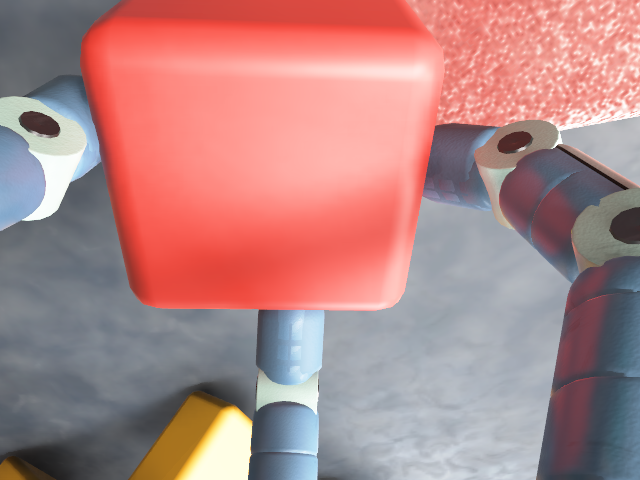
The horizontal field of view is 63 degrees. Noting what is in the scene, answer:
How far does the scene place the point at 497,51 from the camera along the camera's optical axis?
231mm

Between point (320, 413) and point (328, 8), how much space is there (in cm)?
40.5

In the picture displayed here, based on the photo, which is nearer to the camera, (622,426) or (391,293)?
(622,426)

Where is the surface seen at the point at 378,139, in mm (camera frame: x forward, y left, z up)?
(102, -11, 20)

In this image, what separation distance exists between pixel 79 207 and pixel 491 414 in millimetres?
378

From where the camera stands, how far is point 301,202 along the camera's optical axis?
0.361 ft

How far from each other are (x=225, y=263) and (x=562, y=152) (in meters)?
0.073

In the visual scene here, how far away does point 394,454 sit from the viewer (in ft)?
1.646

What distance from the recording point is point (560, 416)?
61mm

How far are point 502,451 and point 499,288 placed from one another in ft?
0.720

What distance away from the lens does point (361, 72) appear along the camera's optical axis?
3.72 inches

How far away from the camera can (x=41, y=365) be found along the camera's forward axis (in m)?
0.411

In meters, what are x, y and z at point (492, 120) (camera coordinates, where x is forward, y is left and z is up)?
(0.250, -0.083, 0.057)

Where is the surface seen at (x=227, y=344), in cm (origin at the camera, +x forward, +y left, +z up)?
(40.1, 7.1, -8.1)

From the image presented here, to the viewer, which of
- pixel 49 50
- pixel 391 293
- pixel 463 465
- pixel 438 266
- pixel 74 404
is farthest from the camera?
pixel 463 465

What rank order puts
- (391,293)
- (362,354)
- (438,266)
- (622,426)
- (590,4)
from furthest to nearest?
(362,354), (438,266), (590,4), (391,293), (622,426)

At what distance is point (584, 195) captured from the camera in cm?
8.2

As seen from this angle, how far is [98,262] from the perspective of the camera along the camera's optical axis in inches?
13.75

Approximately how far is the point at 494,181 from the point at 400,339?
1.034ft

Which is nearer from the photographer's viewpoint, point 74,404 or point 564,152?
point 564,152

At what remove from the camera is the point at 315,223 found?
113 mm

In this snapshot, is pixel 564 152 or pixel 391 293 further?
pixel 391 293

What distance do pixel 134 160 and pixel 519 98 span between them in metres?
0.198
